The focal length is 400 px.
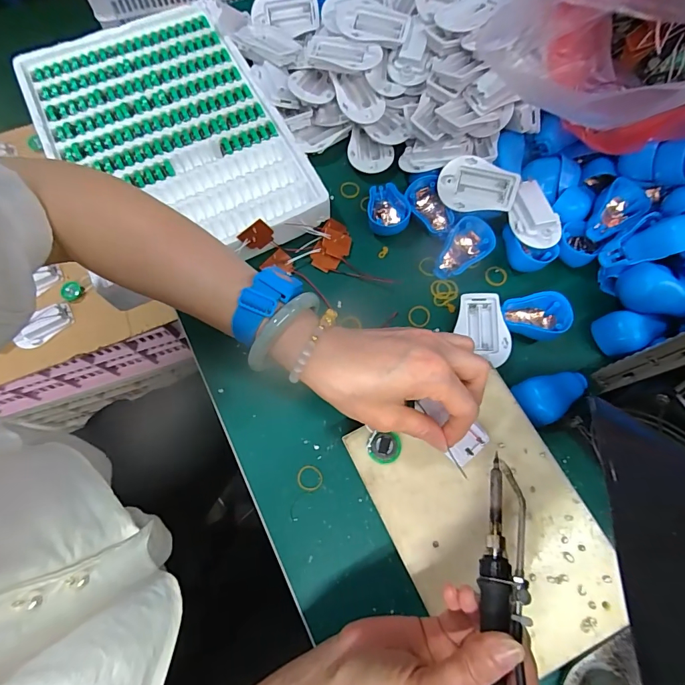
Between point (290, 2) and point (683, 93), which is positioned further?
point (290, 2)

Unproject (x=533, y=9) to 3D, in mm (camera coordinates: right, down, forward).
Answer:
(176, -307, 367)

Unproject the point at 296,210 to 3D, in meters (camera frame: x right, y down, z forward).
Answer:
(-0.047, -0.136, 0.411)

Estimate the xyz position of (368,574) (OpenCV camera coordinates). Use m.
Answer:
(0.023, 0.199, 0.342)

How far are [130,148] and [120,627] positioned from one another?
1.476 ft

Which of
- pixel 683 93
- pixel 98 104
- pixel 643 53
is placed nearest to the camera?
pixel 683 93

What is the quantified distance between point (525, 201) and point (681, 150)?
5.38 inches

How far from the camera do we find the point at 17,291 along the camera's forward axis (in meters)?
0.254

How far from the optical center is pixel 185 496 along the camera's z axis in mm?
596

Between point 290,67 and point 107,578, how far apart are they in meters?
0.518

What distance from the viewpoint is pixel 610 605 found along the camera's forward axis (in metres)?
0.292

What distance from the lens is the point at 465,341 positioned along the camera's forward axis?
0.295 meters

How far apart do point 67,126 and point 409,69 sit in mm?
389

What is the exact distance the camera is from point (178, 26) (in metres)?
0.501

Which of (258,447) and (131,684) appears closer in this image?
(131,684)

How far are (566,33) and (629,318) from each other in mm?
281

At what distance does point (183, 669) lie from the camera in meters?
0.454

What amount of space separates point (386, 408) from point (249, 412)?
173mm

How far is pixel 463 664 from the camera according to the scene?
221 millimetres

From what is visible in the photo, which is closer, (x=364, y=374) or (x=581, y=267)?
(x=364, y=374)

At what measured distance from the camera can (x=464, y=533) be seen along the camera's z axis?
31.2cm

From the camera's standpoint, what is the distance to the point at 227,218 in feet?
1.398

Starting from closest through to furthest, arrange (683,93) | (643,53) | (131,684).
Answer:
(131,684)
(683,93)
(643,53)
